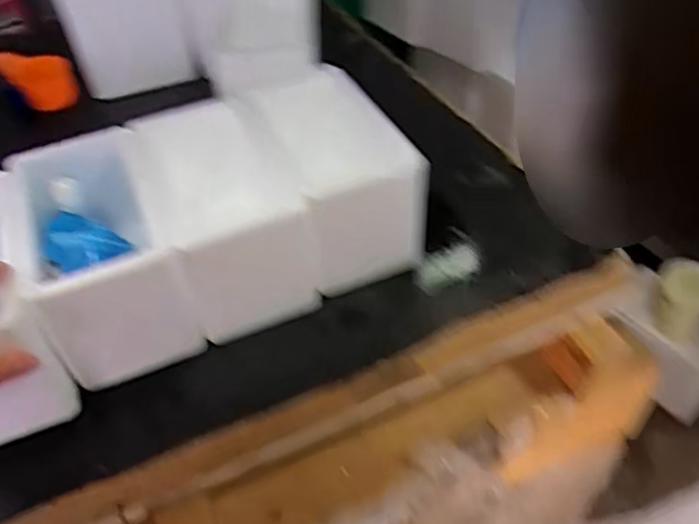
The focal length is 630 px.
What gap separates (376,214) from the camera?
60.6cm

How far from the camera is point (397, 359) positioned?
0.608m

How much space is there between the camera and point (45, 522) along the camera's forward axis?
0.523m

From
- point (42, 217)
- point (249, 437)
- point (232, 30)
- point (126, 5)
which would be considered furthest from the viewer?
point (126, 5)

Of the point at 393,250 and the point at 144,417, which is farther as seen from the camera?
the point at 393,250

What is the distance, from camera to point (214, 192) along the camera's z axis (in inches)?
24.68

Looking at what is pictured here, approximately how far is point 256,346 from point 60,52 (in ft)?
2.180

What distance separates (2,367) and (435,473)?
41.6 cm

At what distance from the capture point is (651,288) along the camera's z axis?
4.408 feet

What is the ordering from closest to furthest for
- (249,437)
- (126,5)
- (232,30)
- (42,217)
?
(249,437)
(42,217)
(232,30)
(126,5)

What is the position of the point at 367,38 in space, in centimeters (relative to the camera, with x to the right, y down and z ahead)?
(3.0, -37.9, 106.3)

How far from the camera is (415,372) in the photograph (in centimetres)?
61.3

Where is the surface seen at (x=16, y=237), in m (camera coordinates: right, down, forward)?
(-0.327, -0.024, 0.614)

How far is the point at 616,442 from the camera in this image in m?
0.856

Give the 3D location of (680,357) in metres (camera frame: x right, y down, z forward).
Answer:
(0.735, 0.212, 1.389)

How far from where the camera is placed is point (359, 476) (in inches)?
26.40

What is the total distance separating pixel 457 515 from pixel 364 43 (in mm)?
763

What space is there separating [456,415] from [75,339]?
40.0 cm

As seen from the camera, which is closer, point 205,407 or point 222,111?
point 205,407

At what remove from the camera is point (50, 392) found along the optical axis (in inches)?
21.76

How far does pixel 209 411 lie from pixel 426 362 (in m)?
0.212

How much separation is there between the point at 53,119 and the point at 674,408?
4.588ft

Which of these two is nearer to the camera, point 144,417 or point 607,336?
point 144,417
